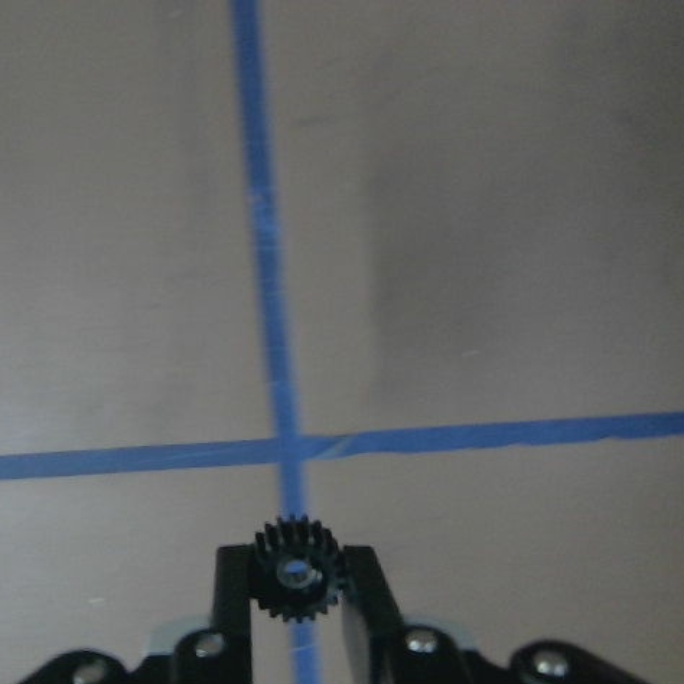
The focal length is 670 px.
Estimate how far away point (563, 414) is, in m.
0.256
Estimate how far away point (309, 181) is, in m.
0.240
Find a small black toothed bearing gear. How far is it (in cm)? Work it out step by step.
Pixel: (297, 570)
Edge pixels: (297, 520), (297, 621)
Size in pixels = 621 - 520 = 101 px
Actual size ≈ 2.2 cm
Depth = focal length * actual size / size in pixels = 670 * 2.2 / 101 = 14.6 cm
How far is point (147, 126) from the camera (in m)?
0.237
